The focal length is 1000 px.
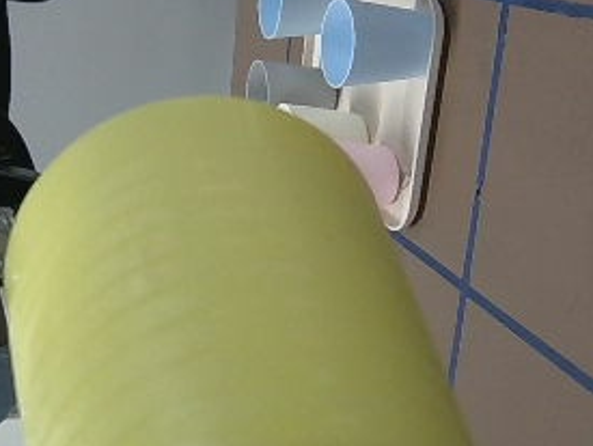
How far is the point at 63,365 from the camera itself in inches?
5.54

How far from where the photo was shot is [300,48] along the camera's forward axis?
118.5 centimetres

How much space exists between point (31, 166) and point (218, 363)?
22.0 cm

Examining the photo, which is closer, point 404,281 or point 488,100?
point 404,281

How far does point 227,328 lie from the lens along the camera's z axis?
0.131 m

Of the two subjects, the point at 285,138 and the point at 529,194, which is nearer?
the point at 285,138

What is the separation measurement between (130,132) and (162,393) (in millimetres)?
57

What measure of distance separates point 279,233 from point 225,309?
18 mm

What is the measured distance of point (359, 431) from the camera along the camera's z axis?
11.7cm

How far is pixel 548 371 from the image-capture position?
748 millimetres

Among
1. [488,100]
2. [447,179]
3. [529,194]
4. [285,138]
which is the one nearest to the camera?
[285,138]

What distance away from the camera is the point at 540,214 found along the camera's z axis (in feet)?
2.459

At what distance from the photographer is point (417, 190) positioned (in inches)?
36.10

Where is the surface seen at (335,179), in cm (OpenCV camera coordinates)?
(0.6, -0.7, 16.4)

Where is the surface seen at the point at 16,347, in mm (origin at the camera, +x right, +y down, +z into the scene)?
(-45, 20, 160)

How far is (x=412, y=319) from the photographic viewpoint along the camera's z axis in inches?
5.77

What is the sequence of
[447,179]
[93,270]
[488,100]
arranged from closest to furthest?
[93,270] → [488,100] → [447,179]

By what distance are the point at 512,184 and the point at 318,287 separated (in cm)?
66.5

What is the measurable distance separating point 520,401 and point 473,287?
10.5 centimetres

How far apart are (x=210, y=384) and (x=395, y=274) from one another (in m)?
0.041

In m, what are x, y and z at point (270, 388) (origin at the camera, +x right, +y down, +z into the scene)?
(-0.003, 0.020, 0.122)

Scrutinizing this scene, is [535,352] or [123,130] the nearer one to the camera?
[123,130]

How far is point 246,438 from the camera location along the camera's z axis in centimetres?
11.6
